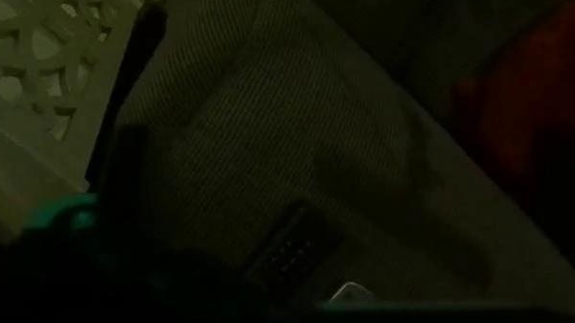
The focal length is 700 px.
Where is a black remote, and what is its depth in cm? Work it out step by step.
Position in the image: (294, 248)
Edges: (268, 233), (315, 271)
Apparent span = sqrt((315 - 268)^2 + (271 - 233)^2) = 60 px
Actual span: about 5.2 cm
Depth = focal length * actual span / apparent span = 700 * 5.2 / 60 = 60.7 cm
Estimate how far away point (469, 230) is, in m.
0.703
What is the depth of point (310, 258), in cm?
61.3
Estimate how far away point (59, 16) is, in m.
0.846
